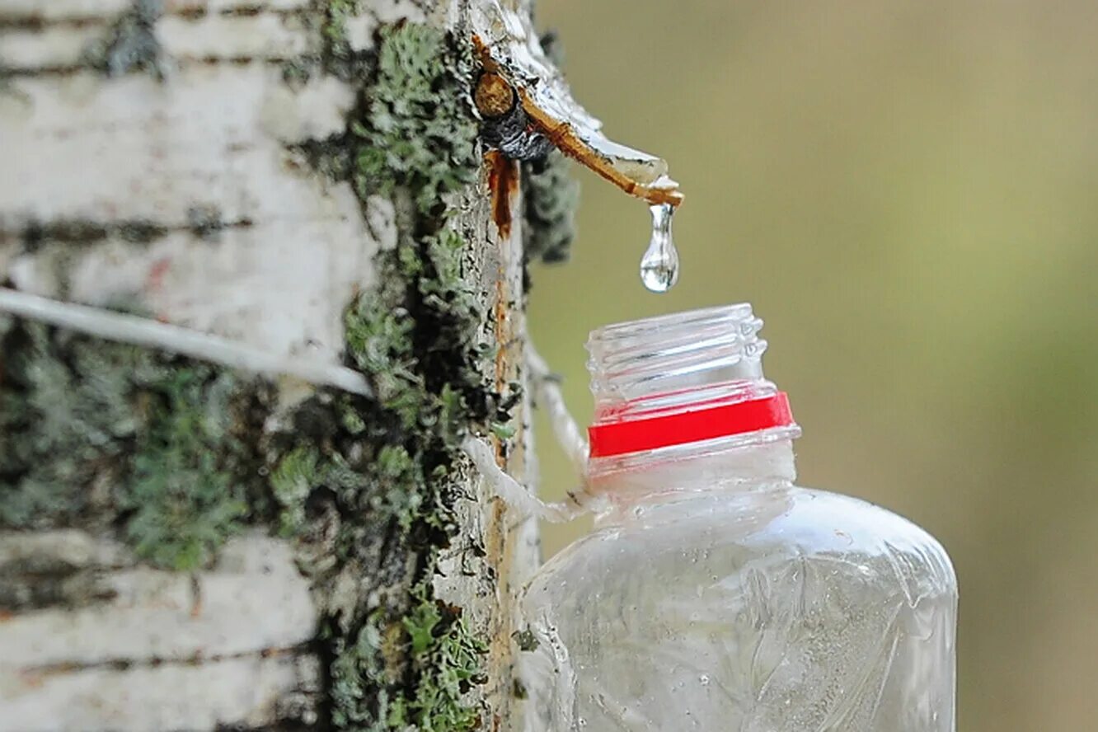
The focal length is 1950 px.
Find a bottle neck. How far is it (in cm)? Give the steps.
Location: (687, 407)
Edge pixels: (596, 411), (787, 403)
Size in the image = √((787 − 596)² + (411 − 403)²) = 191 px
Real size ≈ 2.9 cm
Depth = focal length × real size ÷ size in the image = 1950 × 2.9 ÷ 191 = 29.6 cm
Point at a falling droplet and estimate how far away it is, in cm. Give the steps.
Location: (660, 252)
Edge pixels: (658, 291), (663, 203)
Size in the image = √((663 − 658)² + (291 − 203)²) = 88 px
Real size ≈ 1.3 cm
Depth = focal length × real size ÷ size in the image = 1950 × 1.3 ÷ 88 = 28.8 cm
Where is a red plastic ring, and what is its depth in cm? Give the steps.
Location: (688, 427)
Edge pixels: (592, 443), (790, 410)
Size in the image = √((790 − 592)² + (443 − 410)²) = 201 px
Real size ≈ 3.0 cm
Depth = focal length × real size ÷ size in the image = 1950 × 3.0 ÷ 201 = 29.1 cm
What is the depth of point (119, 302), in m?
0.232
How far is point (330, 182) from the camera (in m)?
0.241
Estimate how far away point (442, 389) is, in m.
0.249
